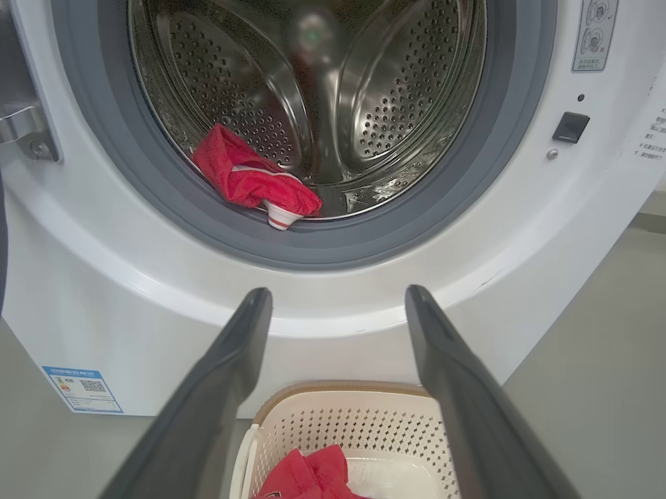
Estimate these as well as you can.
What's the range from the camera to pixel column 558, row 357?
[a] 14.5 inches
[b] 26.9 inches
[b] 26.9 inches

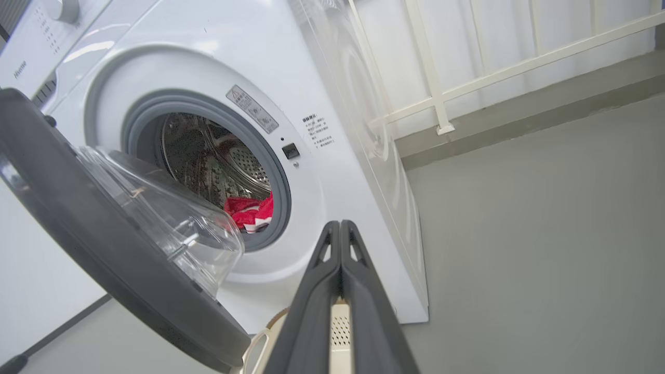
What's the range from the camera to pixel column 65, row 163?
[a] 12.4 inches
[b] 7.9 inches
[b] 7.9 inches

